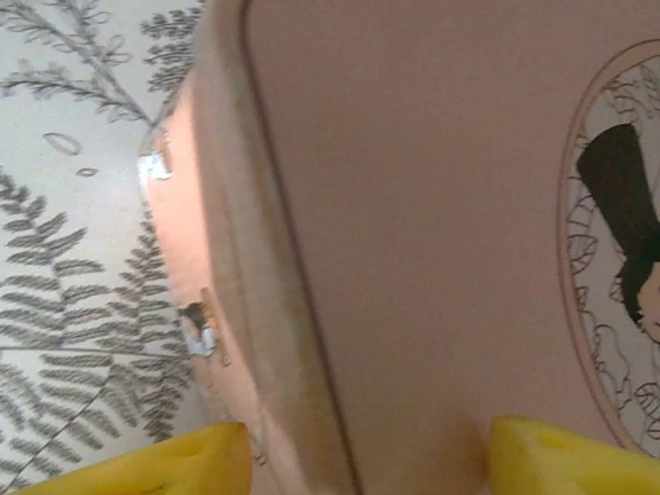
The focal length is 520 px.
What's the straight distance from the spot at pixel (210, 412) over to the lid at (437, 201)? (Unit: centimeters)
About 10 cm.
Tell me the distance between the spot at pixel (435, 155) and the spot at pixel (285, 456). (Unit: centimeters)
About 6 cm.
How far is the lid at (437, 201) from me, looking through this camera? (Unit: centimeters)
About 9 cm.
Check whether the distance from the camera to the spot at pixel (327, 226) exceeds 18 cm.
No.
Depth to the spot at pixel (210, 412), please. (Unit: centimeters)
About 15 cm.
Can you tell if the spot at pixel (435, 155) is closer to the camera than the spot at pixel (197, 339)?
Yes.
